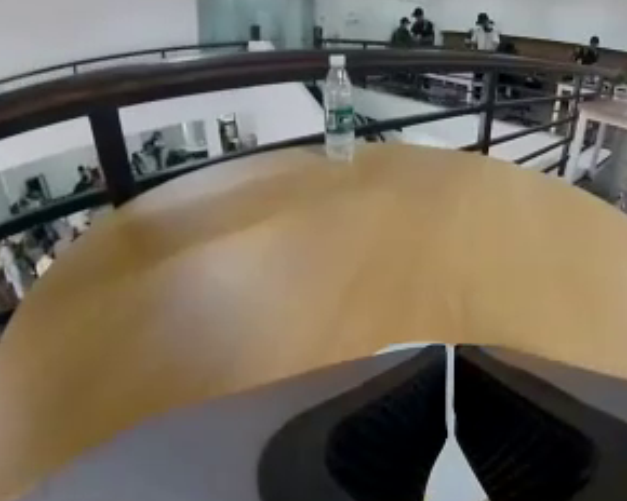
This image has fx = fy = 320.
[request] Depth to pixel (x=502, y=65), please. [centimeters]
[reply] Around 105.9 centimeters.
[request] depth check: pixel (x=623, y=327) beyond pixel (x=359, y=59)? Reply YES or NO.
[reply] NO.
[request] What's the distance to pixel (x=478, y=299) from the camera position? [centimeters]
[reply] Around 34.5 centimeters.
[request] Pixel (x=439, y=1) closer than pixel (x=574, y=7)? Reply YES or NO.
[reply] NO.
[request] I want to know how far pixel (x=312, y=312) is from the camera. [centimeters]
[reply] Around 37.5 centimeters.
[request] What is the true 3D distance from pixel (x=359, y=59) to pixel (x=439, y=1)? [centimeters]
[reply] Around 612.1 centimeters.
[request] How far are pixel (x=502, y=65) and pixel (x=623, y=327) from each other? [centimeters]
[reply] Around 126.7 centimeters.
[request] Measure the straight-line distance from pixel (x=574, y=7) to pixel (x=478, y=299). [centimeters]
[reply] Around 663.9 centimeters.
